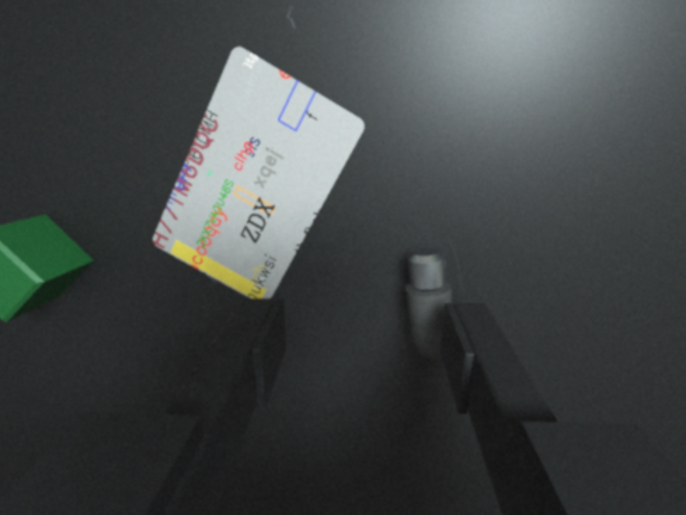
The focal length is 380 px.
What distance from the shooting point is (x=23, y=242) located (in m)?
0.151

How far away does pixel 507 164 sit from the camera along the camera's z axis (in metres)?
0.134

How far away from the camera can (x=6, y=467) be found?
220mm

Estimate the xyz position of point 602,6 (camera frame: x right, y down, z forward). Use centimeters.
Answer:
(8.4, -8.1, 11.3)

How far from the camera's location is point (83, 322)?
0.183 meters

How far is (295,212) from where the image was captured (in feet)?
0.494

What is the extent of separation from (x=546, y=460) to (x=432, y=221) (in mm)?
93

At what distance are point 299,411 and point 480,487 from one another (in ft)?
0.300

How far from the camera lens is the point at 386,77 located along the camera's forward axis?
130 mm

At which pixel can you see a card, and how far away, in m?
(256, 176), 0.148 m

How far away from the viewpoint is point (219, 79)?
139 mm

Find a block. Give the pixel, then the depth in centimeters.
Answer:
(21, 265), 14.6 centimeters

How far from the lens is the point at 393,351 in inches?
6.49

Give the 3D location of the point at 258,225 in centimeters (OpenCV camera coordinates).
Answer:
(-3.3, -1.3, 15.4)

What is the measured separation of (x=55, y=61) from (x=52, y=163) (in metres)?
0.039

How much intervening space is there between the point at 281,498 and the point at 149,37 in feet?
0.695
